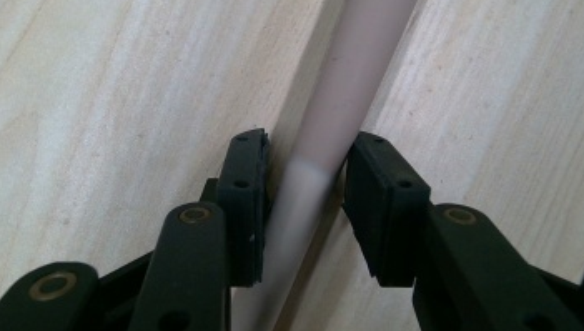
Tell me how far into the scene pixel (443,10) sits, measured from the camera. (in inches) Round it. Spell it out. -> five inches
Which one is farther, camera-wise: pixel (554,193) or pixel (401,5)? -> pixel (554,193)
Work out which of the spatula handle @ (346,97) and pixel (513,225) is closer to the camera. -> the spatula handle @ (346,97)
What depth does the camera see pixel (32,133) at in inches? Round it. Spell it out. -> four inches
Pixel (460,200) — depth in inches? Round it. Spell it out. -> five inches
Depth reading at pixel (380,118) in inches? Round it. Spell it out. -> five inches
